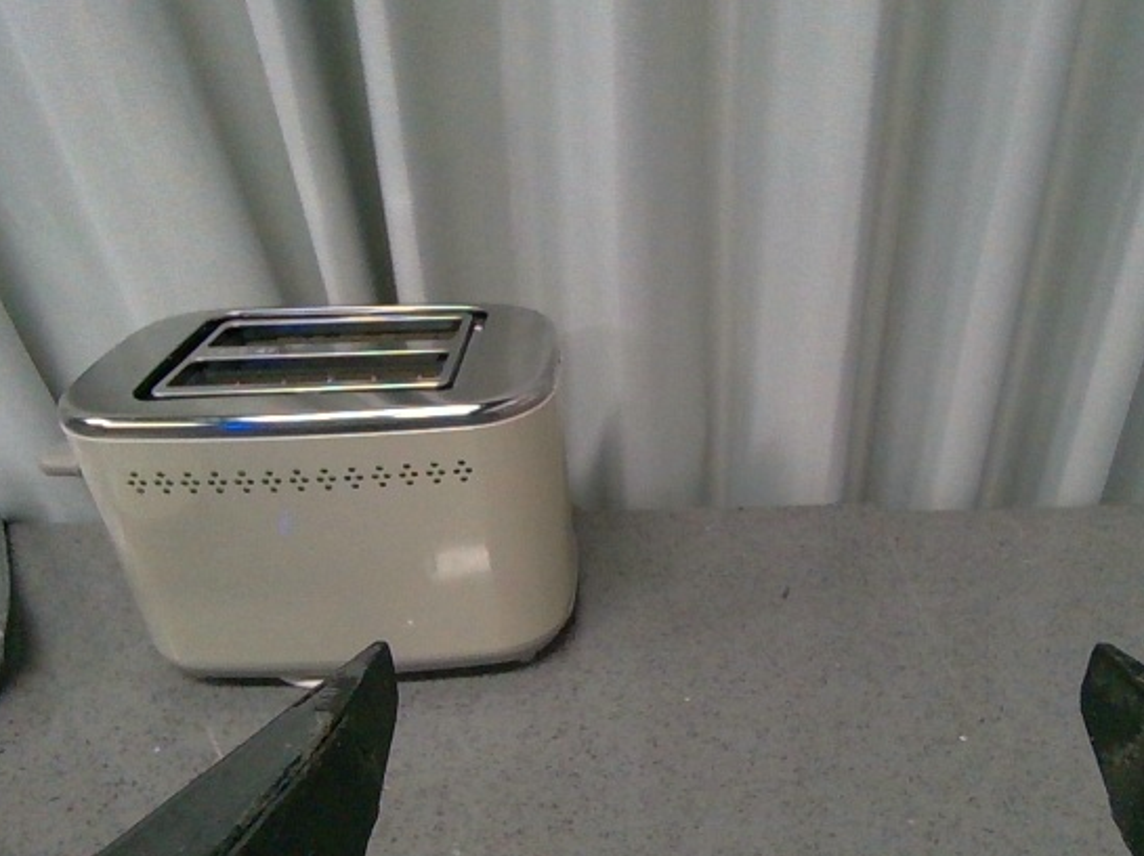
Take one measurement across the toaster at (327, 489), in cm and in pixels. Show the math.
Physical size ~ 23.5 cm
Opposite edges: (100, 507), (565, 471)
Size in the image = sqrt((565 - 100)**2 + (507 - 471)**2) = 466 px
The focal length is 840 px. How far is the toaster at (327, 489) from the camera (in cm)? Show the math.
Distance = focal length * physical size / size in the image = 840 * 23.5 / 466 = 42.4 cm
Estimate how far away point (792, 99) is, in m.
0.518
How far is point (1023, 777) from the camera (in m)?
0.425
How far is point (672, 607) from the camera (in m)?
0.548
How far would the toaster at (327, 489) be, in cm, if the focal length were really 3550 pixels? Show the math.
Distance = focal length * physical size / size in the image = 3550 * 23.5 / 466 = 179.0 cm
